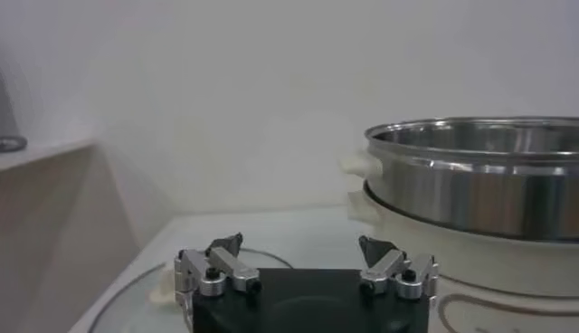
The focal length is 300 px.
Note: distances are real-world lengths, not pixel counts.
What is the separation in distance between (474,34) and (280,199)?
0.564 metres

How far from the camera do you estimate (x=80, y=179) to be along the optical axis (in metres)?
0.720

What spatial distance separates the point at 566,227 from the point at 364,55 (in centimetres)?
51.1

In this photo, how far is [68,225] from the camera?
2.466ft

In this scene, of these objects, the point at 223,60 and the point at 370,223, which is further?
the point at 223,60

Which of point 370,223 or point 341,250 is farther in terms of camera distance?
point 341,250

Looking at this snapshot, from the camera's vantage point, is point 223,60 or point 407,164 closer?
point 407,164

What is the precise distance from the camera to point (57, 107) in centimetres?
67.8

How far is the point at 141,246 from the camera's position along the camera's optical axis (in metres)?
0.765

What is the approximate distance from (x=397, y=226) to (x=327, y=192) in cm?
39.9

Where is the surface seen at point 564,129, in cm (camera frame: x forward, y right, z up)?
(40.2, 37.3, 5.6)

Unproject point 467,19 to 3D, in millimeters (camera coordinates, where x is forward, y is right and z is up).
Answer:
(636, 383, 327)

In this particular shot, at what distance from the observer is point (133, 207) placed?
736mm

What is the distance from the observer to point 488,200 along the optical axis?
25.5 centimetres

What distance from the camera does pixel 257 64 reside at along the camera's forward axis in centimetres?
65.0

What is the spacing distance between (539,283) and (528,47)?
0.638 m

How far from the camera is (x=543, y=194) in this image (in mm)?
236
